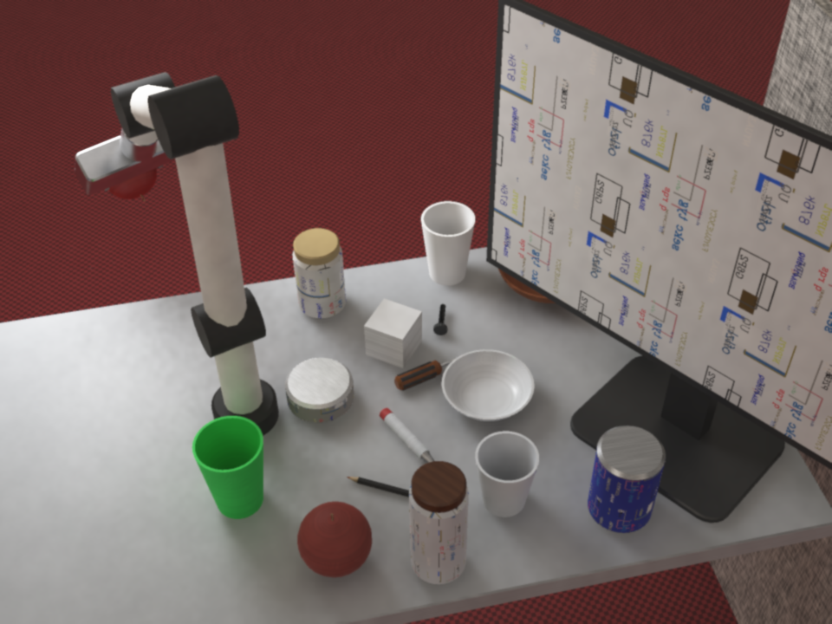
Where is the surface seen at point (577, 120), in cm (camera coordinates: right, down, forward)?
(17.1, -20.3, 114.2)

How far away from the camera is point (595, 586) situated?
1.947m

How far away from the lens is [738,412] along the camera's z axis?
1.210m

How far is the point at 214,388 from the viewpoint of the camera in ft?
4.536

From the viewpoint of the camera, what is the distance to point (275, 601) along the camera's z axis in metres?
1.169

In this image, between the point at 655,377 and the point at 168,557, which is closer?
the point at 168,557

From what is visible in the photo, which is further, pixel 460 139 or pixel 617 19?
pixel 617 19

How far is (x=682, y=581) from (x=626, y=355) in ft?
2.359

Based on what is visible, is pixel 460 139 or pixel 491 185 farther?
pixel 460 139

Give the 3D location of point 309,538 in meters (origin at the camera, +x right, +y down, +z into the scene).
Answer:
(-0.113, 0.242, 1.148)

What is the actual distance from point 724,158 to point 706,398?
0.334 m

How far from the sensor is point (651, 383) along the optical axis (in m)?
1.367

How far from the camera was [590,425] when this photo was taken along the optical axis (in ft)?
4.331

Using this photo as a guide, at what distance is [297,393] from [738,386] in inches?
20.57

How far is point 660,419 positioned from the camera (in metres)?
1.325

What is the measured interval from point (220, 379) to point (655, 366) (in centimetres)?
55.2

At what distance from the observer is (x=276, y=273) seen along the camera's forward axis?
2.535 m
